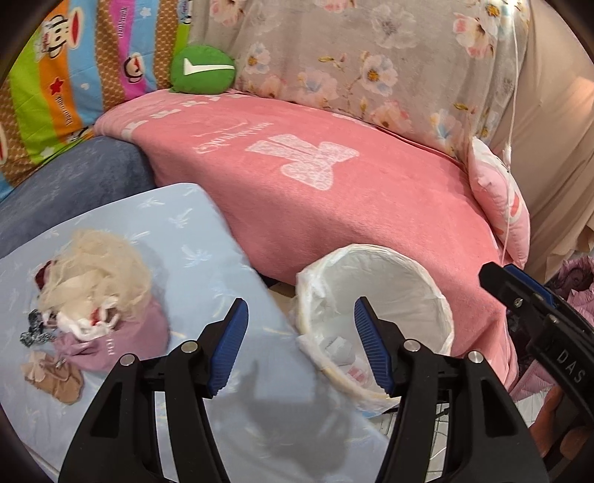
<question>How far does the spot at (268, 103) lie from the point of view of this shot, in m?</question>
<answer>Roughly 0.815 meters.</answer>
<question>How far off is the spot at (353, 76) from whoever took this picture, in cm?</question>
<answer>Roughly 73.2 centimeters.</answer>
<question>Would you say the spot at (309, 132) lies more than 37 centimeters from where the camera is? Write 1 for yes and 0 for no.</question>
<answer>1</answer>
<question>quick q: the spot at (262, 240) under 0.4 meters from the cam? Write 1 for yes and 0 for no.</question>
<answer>0</answer>
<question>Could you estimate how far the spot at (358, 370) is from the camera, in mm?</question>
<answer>Roughly 426 millimeters.</answer>
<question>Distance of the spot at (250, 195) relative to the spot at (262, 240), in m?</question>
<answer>Roughly 0.101 meters.</answer>
